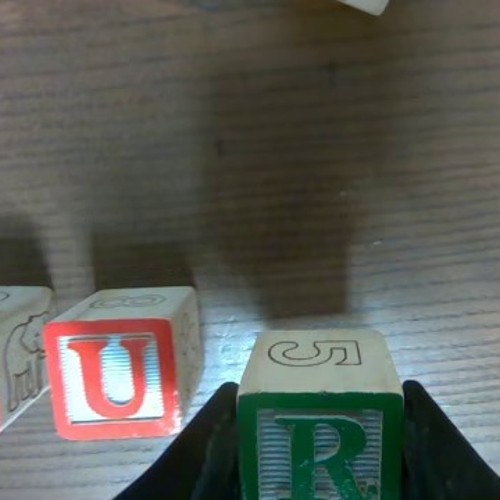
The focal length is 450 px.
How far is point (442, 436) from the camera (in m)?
0.068
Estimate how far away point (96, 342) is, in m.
0.105
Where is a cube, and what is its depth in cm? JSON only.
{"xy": [321, 389], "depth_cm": 7.7}
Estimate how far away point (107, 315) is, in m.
0.108
